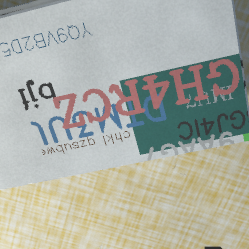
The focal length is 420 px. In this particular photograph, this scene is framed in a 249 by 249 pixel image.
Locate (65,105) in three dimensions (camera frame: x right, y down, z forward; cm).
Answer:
(-2.4, -0.7, 17.1)

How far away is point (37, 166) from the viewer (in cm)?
18.3

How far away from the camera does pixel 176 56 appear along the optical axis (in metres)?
0.159

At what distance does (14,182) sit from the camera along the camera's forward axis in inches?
7.36

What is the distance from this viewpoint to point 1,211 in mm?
256

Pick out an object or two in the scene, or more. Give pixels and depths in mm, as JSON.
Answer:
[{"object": "box", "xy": [58, 85], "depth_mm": 168}]

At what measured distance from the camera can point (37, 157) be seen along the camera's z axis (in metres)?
0.181

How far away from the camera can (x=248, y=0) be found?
0.198m

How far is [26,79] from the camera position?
0.168 metres

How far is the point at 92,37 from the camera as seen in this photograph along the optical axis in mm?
160
